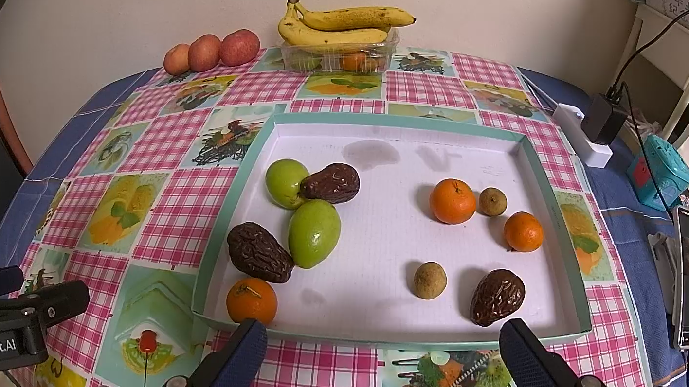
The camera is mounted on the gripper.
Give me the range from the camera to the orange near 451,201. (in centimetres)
about 23.5 cm
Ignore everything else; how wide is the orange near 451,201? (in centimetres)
about 3.9 cm
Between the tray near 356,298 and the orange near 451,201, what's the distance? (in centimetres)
about 10.6 cm
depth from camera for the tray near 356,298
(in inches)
about 8.4 in
